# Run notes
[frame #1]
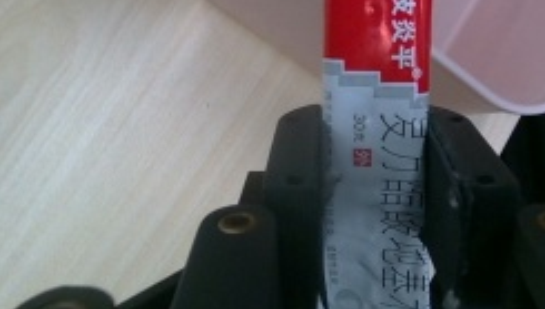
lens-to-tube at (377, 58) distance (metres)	0.090
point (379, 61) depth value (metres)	0.090
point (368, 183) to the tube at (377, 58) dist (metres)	0.024
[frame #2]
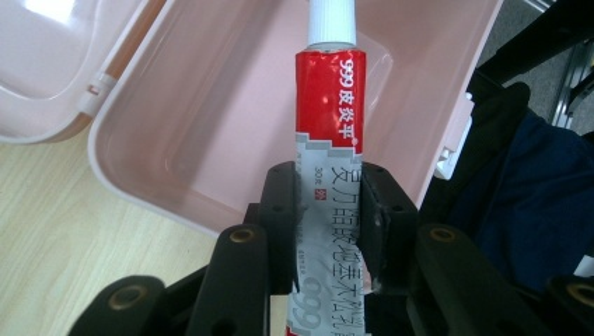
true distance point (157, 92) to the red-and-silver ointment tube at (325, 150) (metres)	0.136
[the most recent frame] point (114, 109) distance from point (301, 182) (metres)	0.101
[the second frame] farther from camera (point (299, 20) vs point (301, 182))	point (299, 20)
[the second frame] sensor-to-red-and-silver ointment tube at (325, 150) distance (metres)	0.095
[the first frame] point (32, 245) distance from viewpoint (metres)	0.251
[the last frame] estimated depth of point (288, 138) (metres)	0.279
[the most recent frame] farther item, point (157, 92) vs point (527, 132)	point (527, 132)
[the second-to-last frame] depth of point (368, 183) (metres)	0.095
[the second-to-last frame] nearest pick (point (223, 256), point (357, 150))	point (223, 256)
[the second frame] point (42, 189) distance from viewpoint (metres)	0.235
